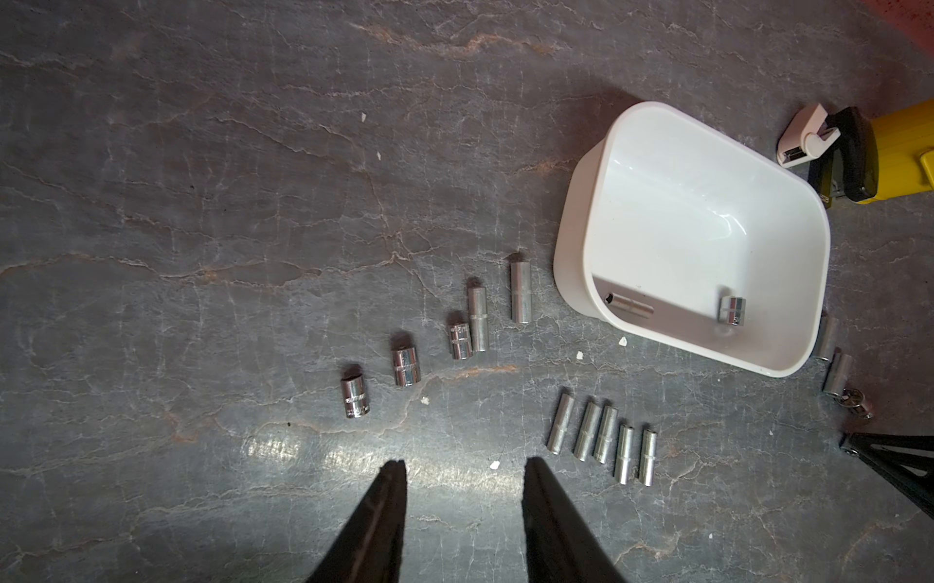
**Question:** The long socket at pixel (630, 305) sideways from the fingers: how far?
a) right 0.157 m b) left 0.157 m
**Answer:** a) right 0.157 m

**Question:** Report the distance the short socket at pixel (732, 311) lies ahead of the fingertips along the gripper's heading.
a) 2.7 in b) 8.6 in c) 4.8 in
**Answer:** b) 8.6 in

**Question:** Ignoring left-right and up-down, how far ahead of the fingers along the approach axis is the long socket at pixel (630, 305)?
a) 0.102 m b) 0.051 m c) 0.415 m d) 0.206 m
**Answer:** d) 0.206 m

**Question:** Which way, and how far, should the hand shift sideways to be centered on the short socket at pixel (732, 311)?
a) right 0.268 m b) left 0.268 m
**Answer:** a) right 0.268 m

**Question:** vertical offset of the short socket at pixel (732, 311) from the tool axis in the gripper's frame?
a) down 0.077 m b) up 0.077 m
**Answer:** a) down 0.077 m

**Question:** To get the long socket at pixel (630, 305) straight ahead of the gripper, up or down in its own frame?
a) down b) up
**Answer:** a) down

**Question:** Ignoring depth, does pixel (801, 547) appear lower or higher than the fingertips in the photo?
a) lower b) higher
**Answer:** a) lower

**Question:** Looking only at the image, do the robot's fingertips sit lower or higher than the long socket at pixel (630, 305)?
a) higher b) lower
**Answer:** b) lower

